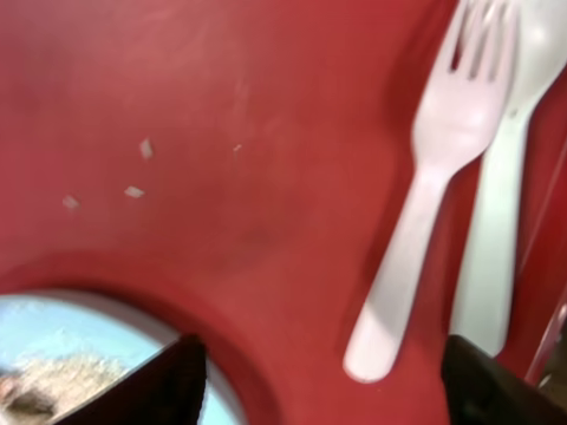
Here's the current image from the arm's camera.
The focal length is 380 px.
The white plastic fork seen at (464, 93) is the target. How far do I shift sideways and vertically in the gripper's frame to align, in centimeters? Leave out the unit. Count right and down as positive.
[4.4, -5.5]
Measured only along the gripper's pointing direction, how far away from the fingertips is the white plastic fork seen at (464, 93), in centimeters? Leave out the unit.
5.1
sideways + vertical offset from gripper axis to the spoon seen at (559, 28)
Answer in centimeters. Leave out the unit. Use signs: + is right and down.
[7.1, -7.4]
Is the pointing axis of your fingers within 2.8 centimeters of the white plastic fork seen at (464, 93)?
No
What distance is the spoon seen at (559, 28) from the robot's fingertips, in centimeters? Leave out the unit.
11.6
